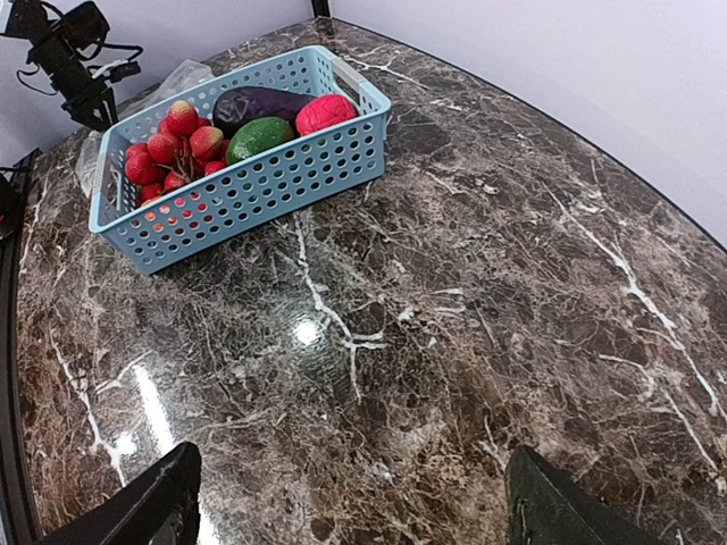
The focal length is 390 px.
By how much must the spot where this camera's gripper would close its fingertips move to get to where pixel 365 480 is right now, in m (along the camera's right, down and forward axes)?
(0.008, 0.084, 0.138)

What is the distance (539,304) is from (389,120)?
29.0 centimetres

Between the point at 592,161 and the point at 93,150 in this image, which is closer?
the point at 592,161

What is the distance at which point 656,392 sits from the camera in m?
0.229

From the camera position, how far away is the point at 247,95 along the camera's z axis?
39.8cm

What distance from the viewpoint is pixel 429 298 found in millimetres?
305

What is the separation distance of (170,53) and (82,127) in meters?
0.239

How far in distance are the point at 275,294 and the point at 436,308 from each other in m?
0.134

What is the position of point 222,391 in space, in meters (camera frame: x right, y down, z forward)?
(-0.101, 0.091, 0.279)

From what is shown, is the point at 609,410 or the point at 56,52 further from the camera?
the point at 56,52

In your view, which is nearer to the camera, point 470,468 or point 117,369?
point 470,468

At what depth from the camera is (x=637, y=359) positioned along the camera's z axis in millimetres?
247

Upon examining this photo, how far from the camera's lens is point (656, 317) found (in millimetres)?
263

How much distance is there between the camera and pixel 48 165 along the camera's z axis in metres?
0.558

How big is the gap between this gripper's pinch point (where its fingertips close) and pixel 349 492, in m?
0.163

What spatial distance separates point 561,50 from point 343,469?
50.9 cm

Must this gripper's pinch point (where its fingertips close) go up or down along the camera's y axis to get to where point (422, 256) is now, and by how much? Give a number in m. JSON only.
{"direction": "up", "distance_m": 0.067}

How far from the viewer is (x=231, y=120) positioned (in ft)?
1.304

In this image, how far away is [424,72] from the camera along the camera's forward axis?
20.73 inches

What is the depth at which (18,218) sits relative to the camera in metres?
0.466

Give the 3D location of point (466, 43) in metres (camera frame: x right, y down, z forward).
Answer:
(0.175, -0.354, 0.512)

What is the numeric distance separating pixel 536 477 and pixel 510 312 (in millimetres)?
228

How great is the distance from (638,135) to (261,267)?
0.447 m

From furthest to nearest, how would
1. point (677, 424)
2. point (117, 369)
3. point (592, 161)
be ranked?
point (592, 161) → point (117, 369) → point (677, 424)

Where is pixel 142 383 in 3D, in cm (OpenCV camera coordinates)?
(-17.9, 9.3, 28.9)

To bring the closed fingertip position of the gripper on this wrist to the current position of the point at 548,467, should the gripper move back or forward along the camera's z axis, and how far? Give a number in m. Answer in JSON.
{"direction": "back", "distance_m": 0.017}

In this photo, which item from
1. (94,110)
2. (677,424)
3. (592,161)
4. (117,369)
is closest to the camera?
(677,424)
